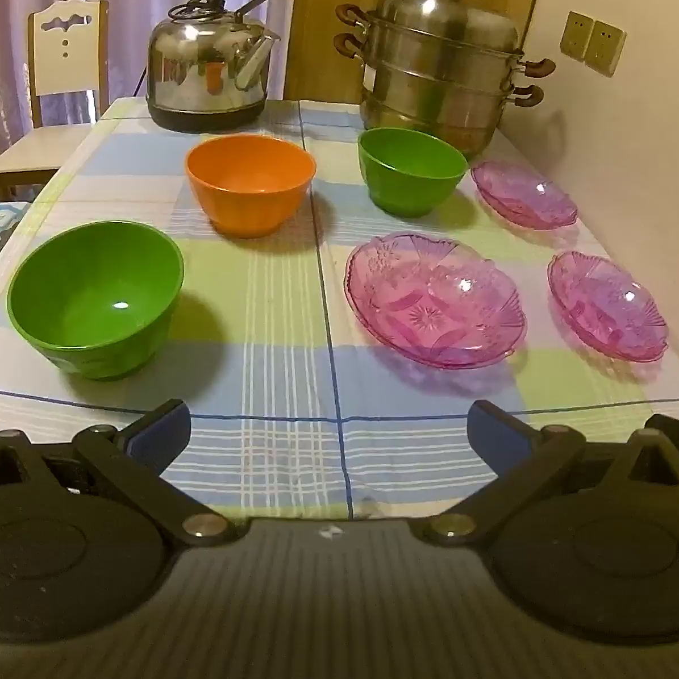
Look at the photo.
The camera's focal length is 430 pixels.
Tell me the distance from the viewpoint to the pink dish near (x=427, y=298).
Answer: The pink dish near (x=427, y=298) sits about 44.0 centimeters away.
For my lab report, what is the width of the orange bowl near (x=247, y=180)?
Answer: Looks like 12.3 centimeters.
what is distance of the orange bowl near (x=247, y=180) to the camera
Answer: Depth: 52.1 centimeters.
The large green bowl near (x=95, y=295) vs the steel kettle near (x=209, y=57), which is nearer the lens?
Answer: I'd say the large green bowl.
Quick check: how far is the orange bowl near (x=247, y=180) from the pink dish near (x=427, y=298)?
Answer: Roughly 26.9 centimeters in a straight line.
